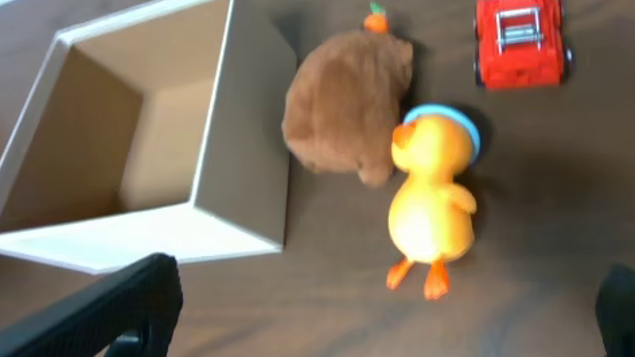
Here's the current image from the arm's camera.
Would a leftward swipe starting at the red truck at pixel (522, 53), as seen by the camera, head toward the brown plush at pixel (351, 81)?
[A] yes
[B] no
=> A
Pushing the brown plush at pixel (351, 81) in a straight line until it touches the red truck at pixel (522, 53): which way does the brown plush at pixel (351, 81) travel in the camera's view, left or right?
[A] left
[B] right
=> B
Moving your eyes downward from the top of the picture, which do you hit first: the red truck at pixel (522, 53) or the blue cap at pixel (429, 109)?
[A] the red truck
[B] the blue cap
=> A
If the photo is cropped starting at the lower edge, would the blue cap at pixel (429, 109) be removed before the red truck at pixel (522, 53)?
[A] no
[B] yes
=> B
